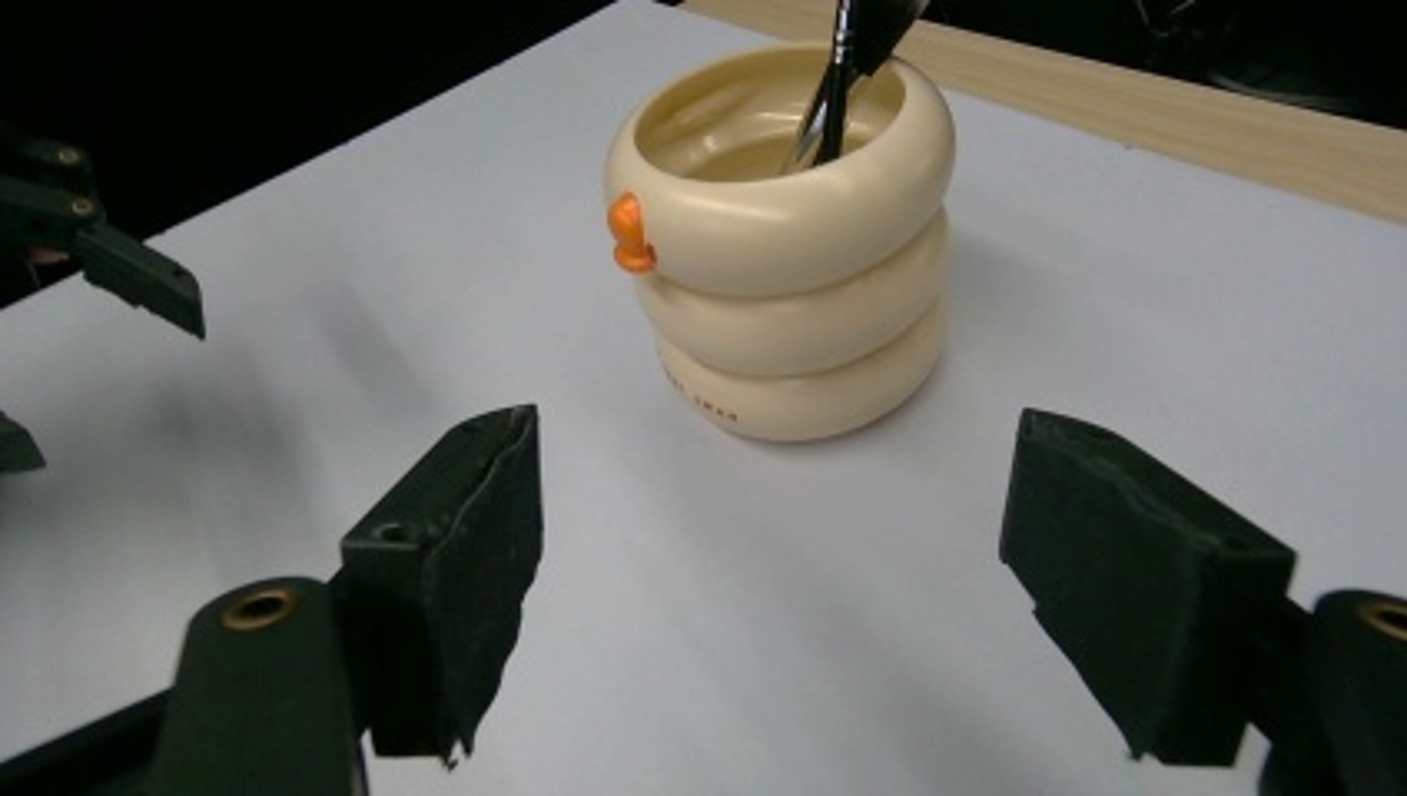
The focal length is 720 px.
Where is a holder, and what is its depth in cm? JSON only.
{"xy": [781, 250], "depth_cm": 18.5}
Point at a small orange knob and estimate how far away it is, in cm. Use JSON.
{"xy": [625, 233], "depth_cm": 19.7}
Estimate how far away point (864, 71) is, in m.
0.20
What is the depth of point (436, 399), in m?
0.30
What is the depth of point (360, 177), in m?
0.46
